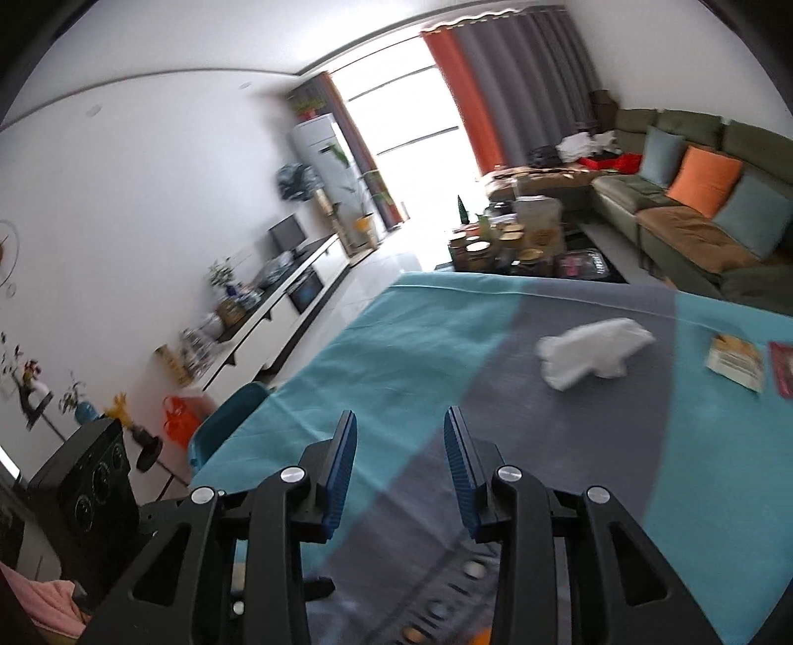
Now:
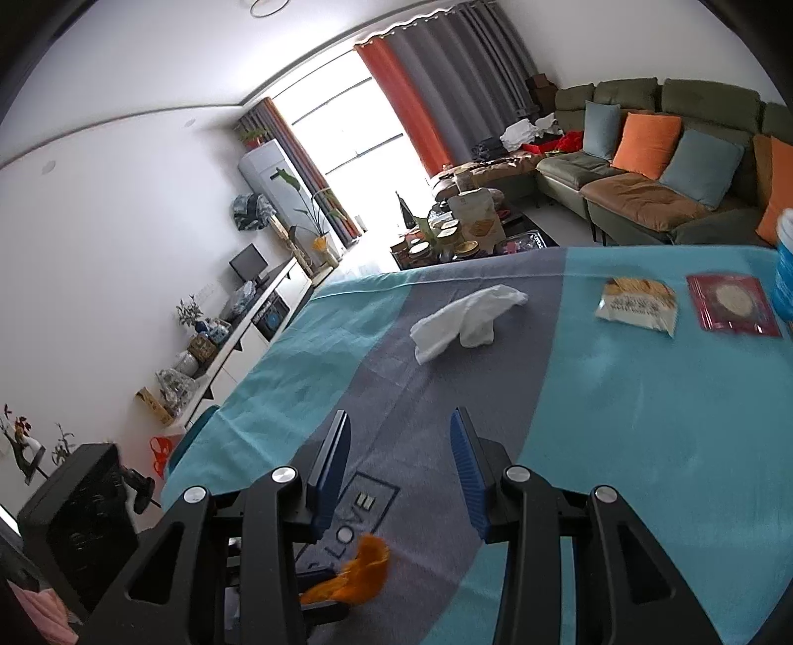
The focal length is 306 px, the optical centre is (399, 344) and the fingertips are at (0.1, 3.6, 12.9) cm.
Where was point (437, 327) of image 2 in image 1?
[571, 352]
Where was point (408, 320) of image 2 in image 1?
[522, 334]
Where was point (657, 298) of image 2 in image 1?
[752, 360]
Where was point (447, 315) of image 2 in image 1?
[582, 341]
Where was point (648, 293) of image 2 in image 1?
[745, 353]
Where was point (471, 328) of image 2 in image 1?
[606, 359]
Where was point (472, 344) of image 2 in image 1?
[606, 376]
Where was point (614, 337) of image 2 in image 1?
[719, 390]
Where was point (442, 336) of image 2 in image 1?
[577, 362]
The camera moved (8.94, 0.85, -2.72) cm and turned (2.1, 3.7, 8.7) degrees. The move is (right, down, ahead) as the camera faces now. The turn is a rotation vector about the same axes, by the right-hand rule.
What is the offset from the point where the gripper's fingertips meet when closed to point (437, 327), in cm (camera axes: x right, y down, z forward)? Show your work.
Same point in image 1: (571, 352)
Lens distortion: too large to triangulate
Depth ≈ 24.8 cm
Right of the camera = (x - centre x) * depth / focal length = (437 - 399) * 24.8 / 306 = 3.1 cm
Down from the camera = (y - centre y) * depth / focal length = (327 - 344) * 24.8 / 306 = -1.4 cm
Offset = (right, down, depth) - fingertips = (3.1, -1.4, 24.8) - (0.1, 3.6, 12.9) = (3.0, -5.0, 11.9) cm
Between the fingers? no
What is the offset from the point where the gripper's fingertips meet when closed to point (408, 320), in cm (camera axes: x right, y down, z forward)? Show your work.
Same point in image 1: (522, 334)
Lens distortion: too large to triangulate
Depth ≈ 30.7 cm
Right of the camera = (x - centre x) * depth / focal length = (408 - 399) * 30.7 / 306 = 0.9 cm
Down from the camera = (y - centre y) * depth / focal length = (320 - 344) * 30.7 / 306 = -2.4 cm
Offset = (right, down, depth) - fingertips = (0.9, -2.4, 30.7) - (0.1, 3.6, 12.9) = (0.8, -6.0, 17.8) cm
Between the fingers? no
